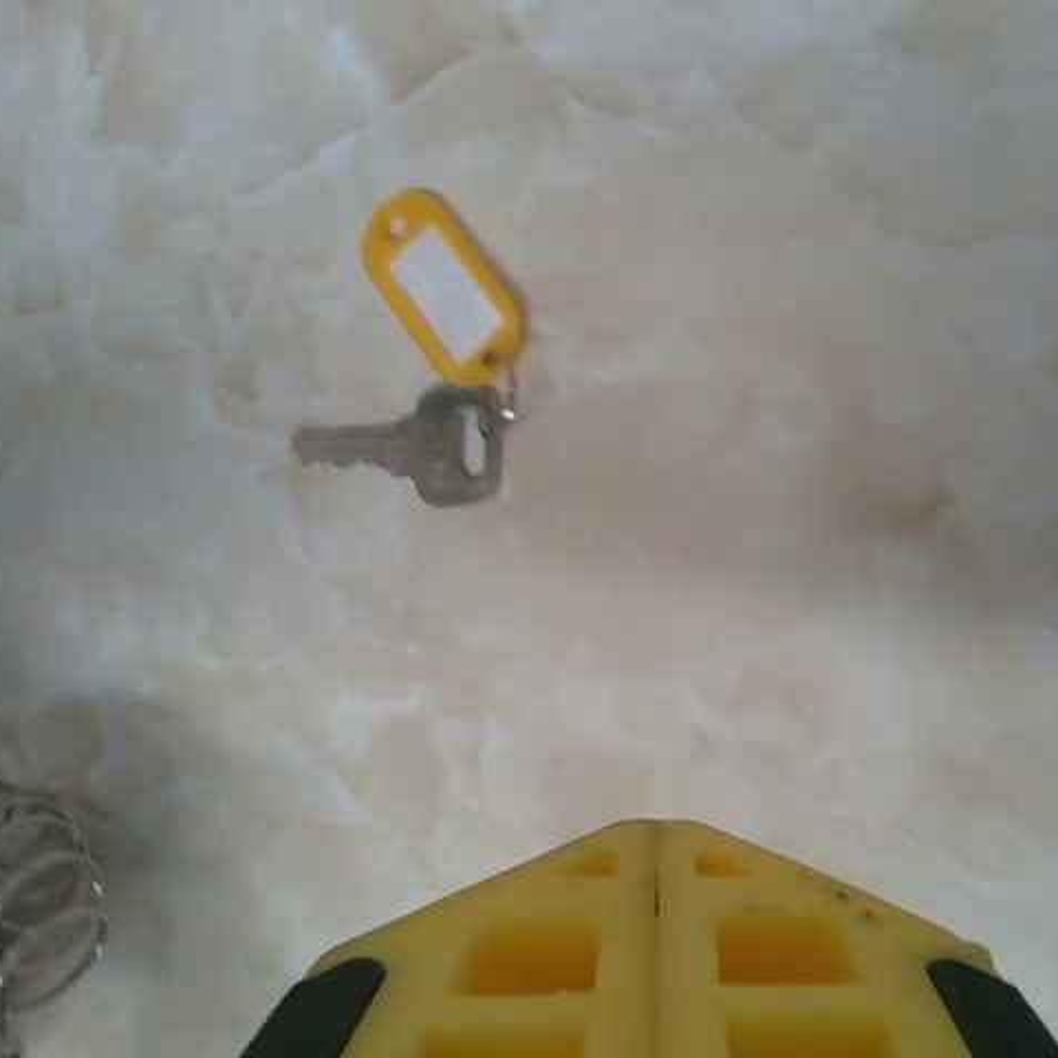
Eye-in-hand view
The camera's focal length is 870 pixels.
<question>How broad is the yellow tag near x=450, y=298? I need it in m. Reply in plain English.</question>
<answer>Best guess: 0.022 m.</answer>
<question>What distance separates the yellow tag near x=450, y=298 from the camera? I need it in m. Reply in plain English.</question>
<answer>Roughly 0.183 m.</answer>
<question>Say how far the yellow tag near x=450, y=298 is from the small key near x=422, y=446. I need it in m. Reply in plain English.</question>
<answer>Somewhere around 0.032 m.</answer>
